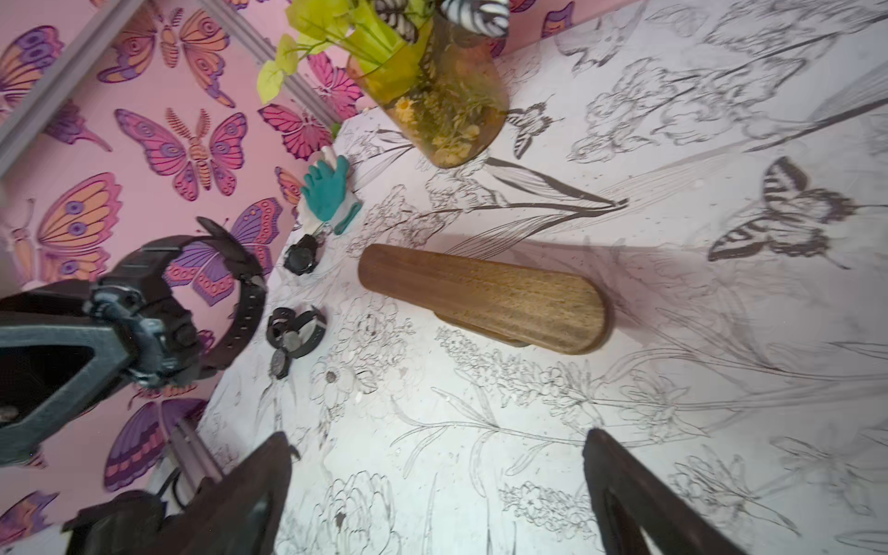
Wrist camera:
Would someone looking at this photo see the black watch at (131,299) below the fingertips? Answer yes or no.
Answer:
no
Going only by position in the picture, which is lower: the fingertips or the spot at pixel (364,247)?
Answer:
the fingertips
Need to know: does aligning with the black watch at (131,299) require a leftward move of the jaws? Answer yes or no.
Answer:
yes
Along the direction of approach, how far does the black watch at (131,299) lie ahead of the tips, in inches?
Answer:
2.1
